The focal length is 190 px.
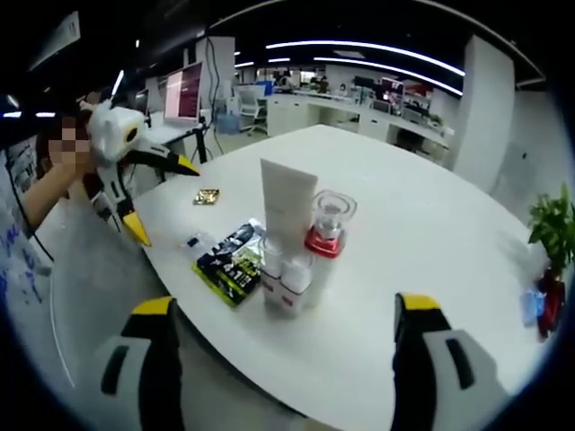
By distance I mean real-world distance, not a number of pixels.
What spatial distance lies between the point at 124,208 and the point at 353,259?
0.362 m

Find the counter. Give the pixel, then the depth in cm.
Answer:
(404, 233), 36.5 cm

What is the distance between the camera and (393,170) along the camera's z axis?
634mm

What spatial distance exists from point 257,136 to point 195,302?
10.871 feet

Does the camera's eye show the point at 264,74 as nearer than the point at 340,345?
No

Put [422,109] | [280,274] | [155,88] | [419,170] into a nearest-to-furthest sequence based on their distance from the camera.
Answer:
1. [280,274]
2. [419,170]
3. [422,109]
4. [155,88]

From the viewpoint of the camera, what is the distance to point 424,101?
3119 mm

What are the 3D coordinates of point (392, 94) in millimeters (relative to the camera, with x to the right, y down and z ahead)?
(2418, -2745, 3176)

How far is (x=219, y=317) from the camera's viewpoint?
226mm

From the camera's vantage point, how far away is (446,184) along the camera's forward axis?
1.962ft

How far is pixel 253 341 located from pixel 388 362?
0.187 metres

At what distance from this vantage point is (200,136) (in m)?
0.724

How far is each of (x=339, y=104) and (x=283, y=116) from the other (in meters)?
0.900

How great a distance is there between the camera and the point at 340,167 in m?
0.605

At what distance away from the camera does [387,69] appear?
328.4 centimetres

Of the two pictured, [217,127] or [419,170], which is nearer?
[419,170]

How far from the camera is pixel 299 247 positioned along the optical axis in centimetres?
18.2

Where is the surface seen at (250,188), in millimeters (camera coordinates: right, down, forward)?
(-94, -70, 485)
